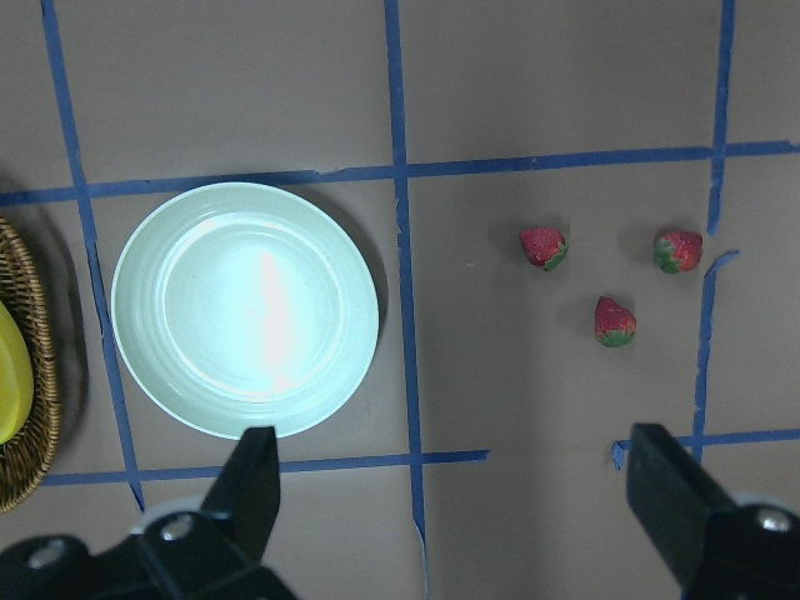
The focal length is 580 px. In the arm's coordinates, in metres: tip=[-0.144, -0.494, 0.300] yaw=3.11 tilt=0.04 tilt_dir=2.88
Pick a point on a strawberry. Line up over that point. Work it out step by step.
Strawberry: at (545, 244)
Going straight down, the gripper lands at: (419, 265)
Offset right in the image ≈ 0.091 m
Offset up in the image ≈ 0.018 m
Image right, in the arm's axes = (cos(yaw), sin(yaw)) = (cos(3.11), sin(3.11)) = (-1.000, 0.032)
Image up, in the arm's axes = (-sin(yaw), cos(yaw)) = (-0.032, -1.000)
Move = offset right * image right + offset up * image up = 0.091 * (-1.000, 0.032) + 0.018 * (-0.032, -1.000) = (-0.092, -0.015) m
New position = tip + move = (-0.144, -0.494) + (-0.092, -0.015) = (-0.236, -0.509) m
Length of the move = sqrt((-0.092)^2 + (-0.015)^2) = 0.093 m
Lined up to begin with (within 0.02 m)? 0.093 >= 0.02, so no
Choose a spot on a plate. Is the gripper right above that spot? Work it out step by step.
Plate: at (245, 303)
Going straight down, the gripper lands at: (419, 265)
Offset right in the image ≈ -0.134 m
Offset up in the image ≈ -0.026 m
Image right, in the arm's axes = (cos(yaw), sin(yaw)) = (cos(3.11), sin(3.11)) = (-1.000, 0.032)
Image up, in the arm's axes = (-sin(yaw), cos(yaw)) = (-0.032, -1.000)
Move = offset right * image right + offset up * image up = -0.134 * (-1.000, 0.032) + (-0.026) * (-0.032, -1.000) = (0.135, 0.022) m
New position = tip + move = (-0.144, -0.494) + (0.135, 0.022) = (-0.009, -0.472) m
Length of the move = sqrt(0.135^2 + 0.022^2) = 0.137 m
Lined up (within 0.02 m)? 0.137 >= 0.02, so no
